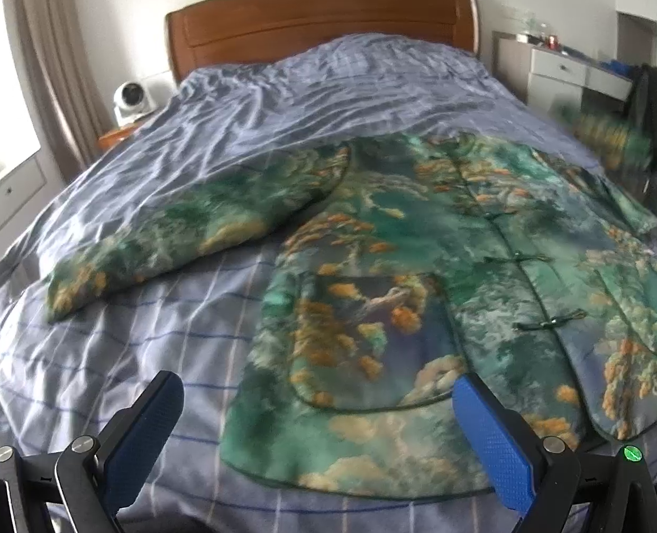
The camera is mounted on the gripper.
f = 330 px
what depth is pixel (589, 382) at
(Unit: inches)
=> 7.8 in
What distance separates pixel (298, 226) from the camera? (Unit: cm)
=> 41.1 cm
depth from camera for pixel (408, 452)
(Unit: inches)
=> 7.5 in
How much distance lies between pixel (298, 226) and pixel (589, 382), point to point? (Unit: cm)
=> 36.7 cm
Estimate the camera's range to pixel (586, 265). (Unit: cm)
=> 29.9 cm
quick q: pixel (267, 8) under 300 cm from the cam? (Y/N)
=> Y
